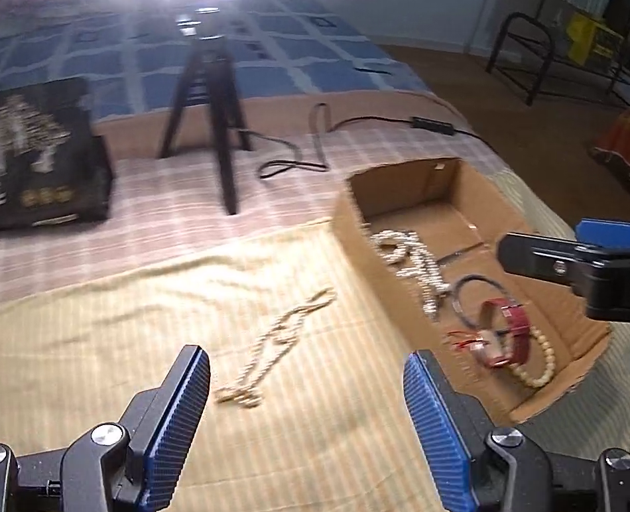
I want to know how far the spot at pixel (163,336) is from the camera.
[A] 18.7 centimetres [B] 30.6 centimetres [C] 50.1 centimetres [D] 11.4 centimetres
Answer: [B]
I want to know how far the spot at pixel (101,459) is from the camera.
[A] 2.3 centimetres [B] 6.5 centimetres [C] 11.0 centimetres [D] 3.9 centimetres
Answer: [B]
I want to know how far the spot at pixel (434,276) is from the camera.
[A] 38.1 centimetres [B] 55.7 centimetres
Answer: [A]
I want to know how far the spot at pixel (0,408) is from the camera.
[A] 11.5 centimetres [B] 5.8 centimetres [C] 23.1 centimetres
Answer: [C]
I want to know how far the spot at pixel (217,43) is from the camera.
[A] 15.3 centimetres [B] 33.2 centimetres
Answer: [B]
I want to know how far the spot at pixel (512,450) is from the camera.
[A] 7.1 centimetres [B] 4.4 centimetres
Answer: [A]
